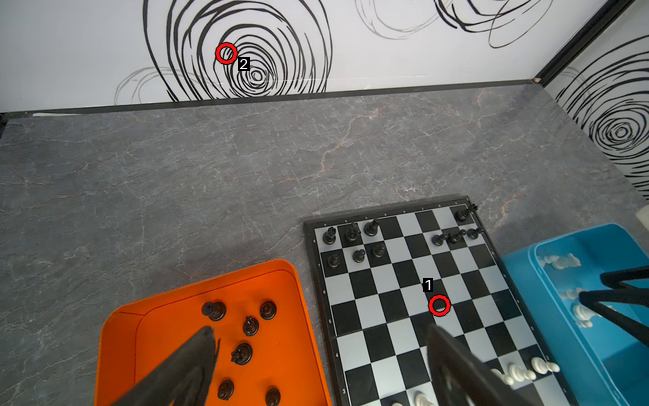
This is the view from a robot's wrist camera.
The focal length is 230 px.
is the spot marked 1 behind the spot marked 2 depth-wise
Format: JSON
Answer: {"estimate": false}
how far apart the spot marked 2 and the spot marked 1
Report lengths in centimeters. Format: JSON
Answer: {"estimate_cm": 50.4}
